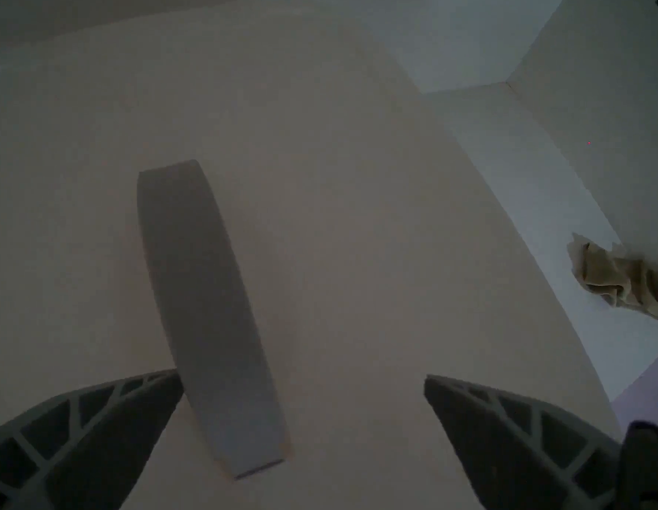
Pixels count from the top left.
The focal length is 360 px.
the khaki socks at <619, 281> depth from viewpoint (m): 0.45
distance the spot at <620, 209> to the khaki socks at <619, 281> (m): 0.15
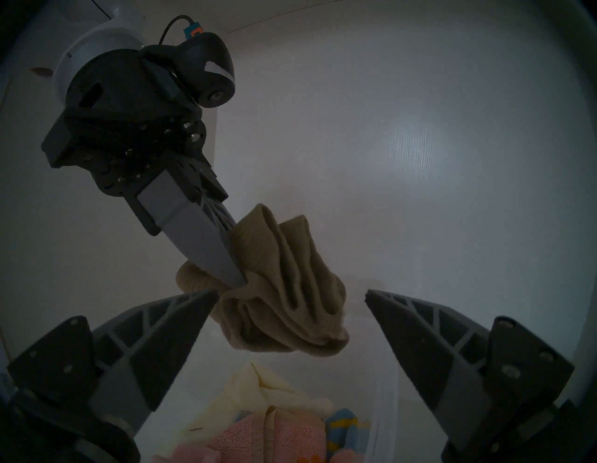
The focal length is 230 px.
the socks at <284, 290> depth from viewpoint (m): 0.11
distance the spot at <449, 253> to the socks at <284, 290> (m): 0.43
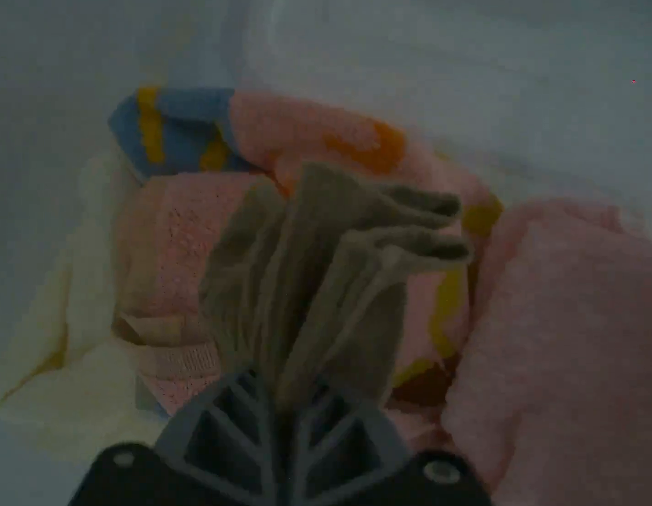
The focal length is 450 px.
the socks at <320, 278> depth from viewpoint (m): 0.10
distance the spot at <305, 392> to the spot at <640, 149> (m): 0.23
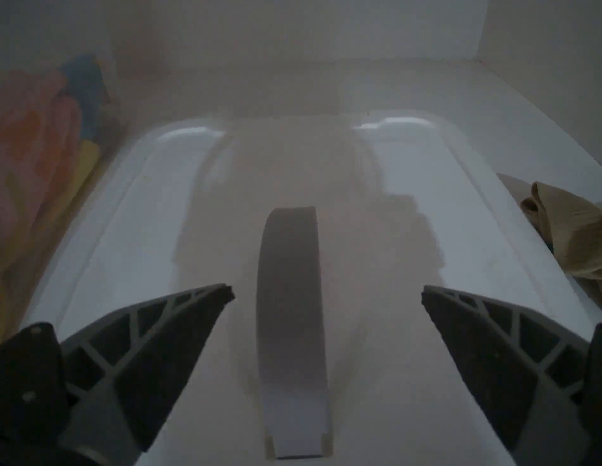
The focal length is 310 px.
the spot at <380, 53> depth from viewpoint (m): 0.43
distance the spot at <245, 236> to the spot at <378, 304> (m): 0.09
